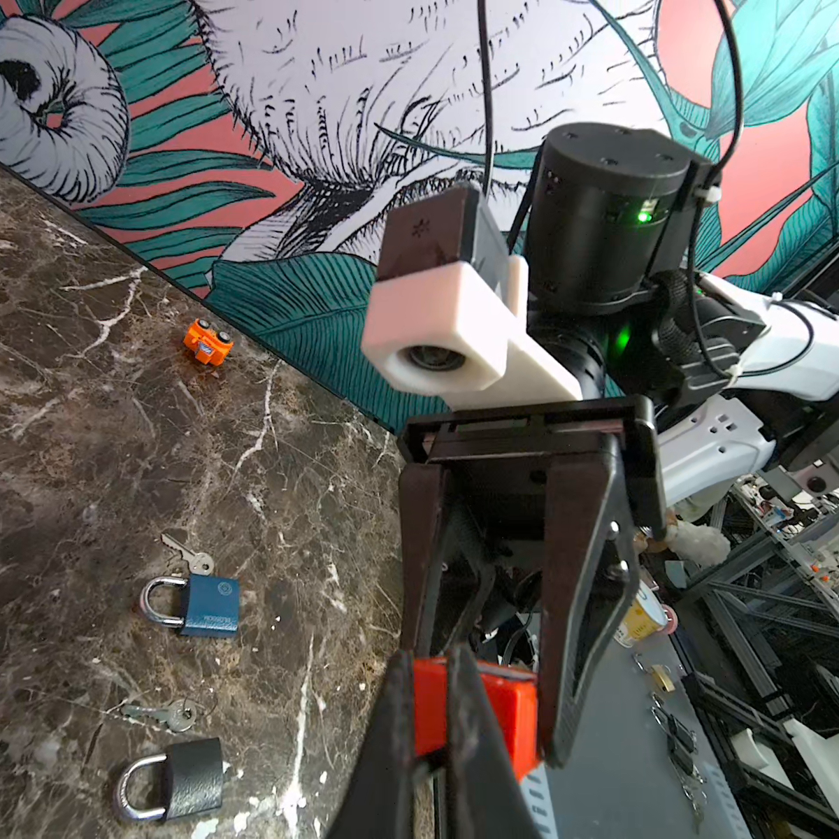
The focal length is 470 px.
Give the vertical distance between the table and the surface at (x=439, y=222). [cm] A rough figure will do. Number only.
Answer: 30
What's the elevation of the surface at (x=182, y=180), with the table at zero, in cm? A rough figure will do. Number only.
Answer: 7
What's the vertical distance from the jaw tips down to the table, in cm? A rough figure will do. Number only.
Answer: 24
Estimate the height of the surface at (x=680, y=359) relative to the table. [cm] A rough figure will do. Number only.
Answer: 31
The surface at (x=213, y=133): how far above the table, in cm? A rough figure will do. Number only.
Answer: 14
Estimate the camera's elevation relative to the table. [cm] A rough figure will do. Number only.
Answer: 31
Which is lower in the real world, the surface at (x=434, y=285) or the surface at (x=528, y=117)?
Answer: surface at (x=434, y=285)
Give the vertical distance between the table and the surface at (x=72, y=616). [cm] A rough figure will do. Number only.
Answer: 0
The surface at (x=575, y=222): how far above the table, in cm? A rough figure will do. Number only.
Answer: 32
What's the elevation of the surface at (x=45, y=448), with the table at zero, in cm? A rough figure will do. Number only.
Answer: 0
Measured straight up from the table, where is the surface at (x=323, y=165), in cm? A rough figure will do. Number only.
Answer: 19
